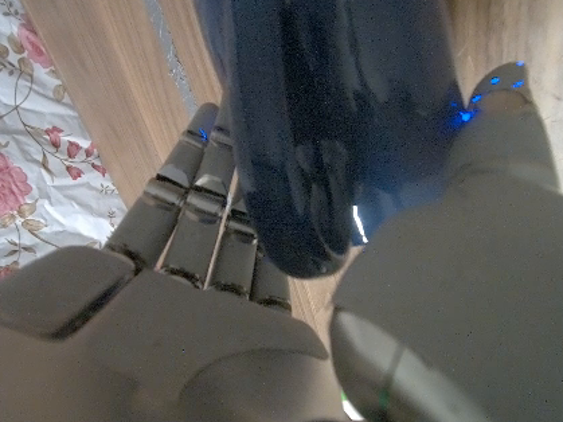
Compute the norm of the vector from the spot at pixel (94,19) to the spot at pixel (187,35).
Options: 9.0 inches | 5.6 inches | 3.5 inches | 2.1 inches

5.6 inches

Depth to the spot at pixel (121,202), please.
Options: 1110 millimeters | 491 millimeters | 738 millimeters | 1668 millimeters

491 millimeters

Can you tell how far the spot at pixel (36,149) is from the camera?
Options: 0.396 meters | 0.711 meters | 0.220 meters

0.396 meters

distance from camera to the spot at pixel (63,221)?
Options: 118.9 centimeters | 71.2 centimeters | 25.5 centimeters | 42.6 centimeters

42.6 centimeters

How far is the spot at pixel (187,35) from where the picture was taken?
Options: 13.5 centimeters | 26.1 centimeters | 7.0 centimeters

26.1 centimeters

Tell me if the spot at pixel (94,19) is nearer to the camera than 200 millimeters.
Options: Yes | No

No

